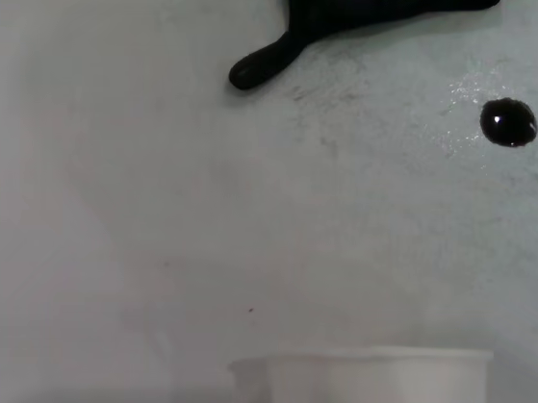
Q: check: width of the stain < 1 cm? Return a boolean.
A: false
